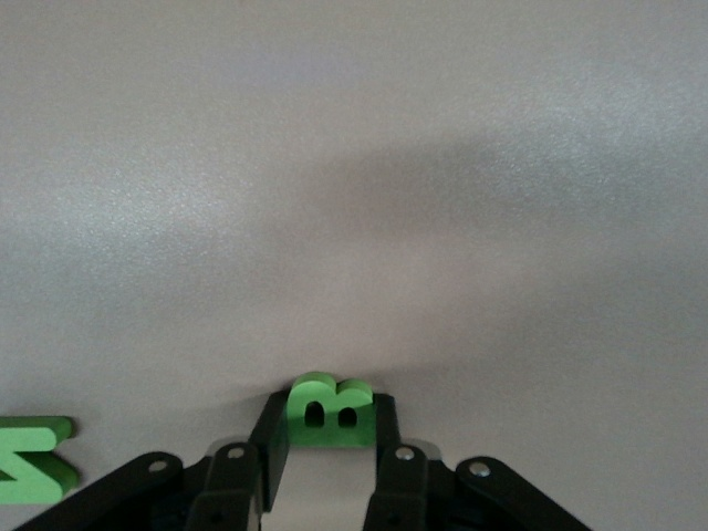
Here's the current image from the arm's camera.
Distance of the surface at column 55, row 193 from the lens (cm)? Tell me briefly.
Around 14.3 centimeters.
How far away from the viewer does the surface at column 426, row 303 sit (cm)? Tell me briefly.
Close to 15.0 centimeters.
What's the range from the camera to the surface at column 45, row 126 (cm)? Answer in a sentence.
The depth is 13.9 centimeters.
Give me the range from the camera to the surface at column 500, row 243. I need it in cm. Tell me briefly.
Depth: 14.7 centimeters.
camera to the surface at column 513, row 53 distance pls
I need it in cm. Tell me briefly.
About 13.7 centimeters.
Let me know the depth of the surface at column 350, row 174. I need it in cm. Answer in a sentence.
It's about 14.3 centimeters away.
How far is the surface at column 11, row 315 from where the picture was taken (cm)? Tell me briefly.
14.9 centimeters or so.
